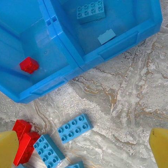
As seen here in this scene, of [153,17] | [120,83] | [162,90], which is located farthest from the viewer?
[120,83]

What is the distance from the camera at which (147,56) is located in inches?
10.31

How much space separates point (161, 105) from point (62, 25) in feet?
0.699

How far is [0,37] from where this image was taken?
12.39 inches

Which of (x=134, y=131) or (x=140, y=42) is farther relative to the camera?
(x=140, y=42)

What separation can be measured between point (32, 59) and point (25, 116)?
14.0 centimetres

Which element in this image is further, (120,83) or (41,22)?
(41,22)

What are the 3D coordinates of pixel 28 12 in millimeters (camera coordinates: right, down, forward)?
(-146, -187, 354)

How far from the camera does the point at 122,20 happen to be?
0.295 meters

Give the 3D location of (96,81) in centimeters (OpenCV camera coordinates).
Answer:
(2.6, -0.5, 28.5)

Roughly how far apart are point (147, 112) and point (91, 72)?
13.3cm

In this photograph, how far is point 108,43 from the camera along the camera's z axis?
23.5cm

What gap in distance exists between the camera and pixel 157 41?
262 millimetres

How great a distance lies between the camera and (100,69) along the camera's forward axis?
0.949 ft

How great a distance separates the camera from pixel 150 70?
25.4 centimetres

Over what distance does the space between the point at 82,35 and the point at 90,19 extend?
0.040 meters

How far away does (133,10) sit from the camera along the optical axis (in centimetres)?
27.3
